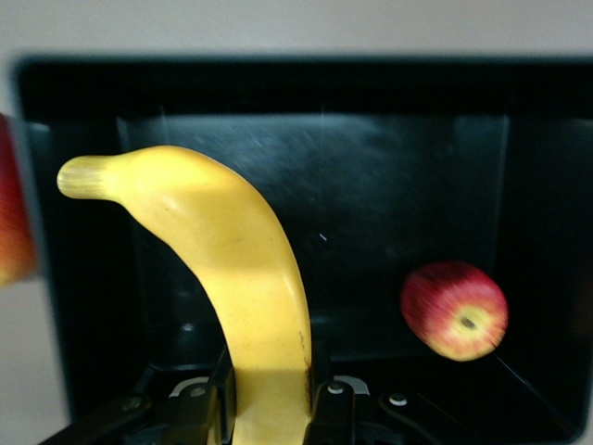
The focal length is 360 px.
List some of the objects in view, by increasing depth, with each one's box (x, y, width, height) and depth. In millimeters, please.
1. red apple: [0, 115, 36, 171], 238 mm
2. red apple: [400, 261, 109, 101], 244 mm
3. black plastic bin: [15, 57, 578, 387], 287 mm

